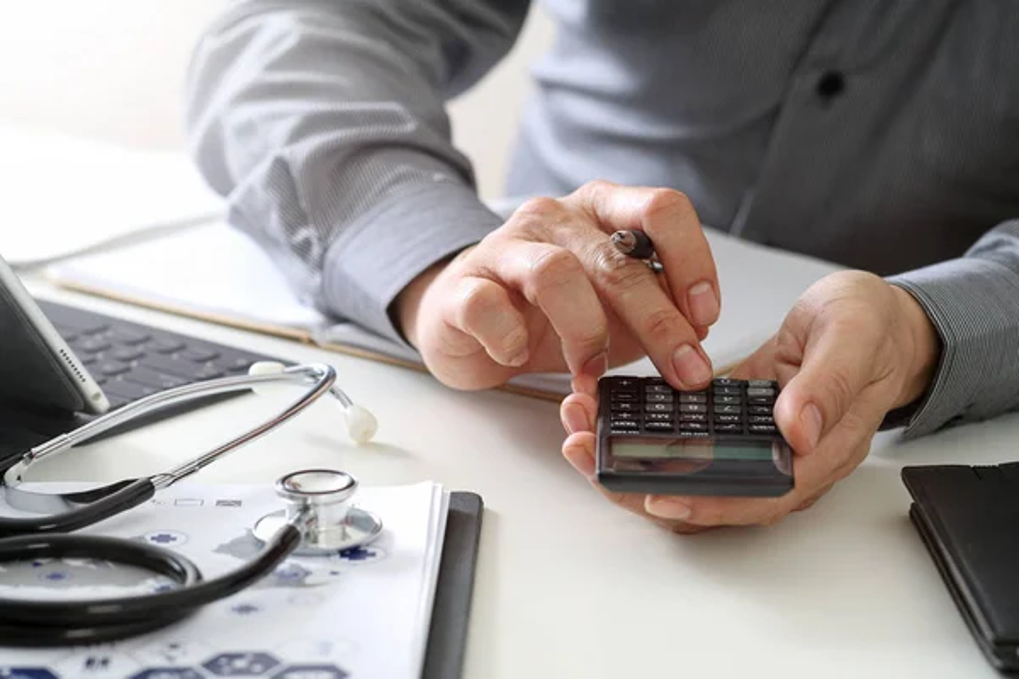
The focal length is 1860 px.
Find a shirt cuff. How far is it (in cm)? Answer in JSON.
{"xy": [398, 250], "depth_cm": 90.1}
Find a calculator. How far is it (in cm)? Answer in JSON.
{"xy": [692, 438], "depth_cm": 71.2}
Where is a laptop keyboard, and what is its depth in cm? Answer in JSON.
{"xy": [141, 353], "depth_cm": 87.2}
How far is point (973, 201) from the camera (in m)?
1.057
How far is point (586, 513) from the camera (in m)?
0.747
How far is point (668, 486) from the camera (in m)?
0.686
